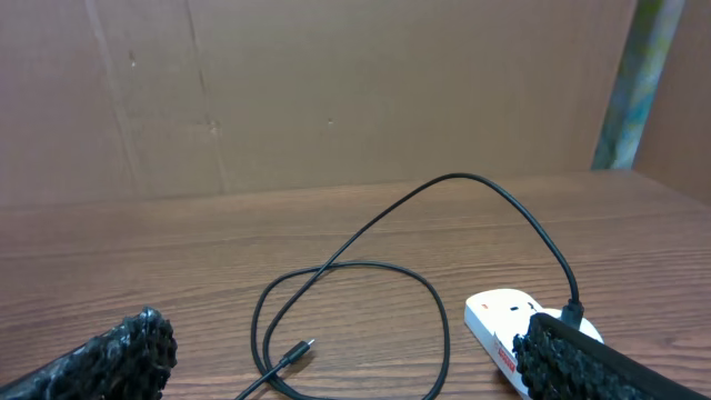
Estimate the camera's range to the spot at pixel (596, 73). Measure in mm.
It's roughly 592 mm from the lens.
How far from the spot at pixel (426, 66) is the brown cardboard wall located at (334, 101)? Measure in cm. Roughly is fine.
My estimate is 16 cm.
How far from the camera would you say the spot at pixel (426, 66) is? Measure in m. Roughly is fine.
Close to 0.57 m.
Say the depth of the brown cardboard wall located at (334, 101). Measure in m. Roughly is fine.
Approximately 0.59 m.
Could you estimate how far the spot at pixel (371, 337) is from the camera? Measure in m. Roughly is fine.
0.33 m or so.
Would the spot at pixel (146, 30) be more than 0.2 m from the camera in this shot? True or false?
True.
